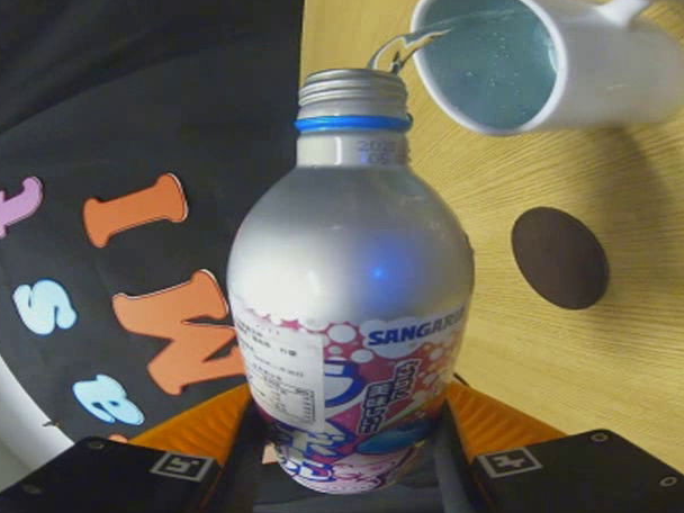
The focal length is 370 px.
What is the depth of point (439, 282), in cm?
7.9
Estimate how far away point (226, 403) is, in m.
0.114
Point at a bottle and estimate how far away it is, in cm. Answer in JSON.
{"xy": [352, 258], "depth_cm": 7.4}
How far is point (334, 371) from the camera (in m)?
0.081
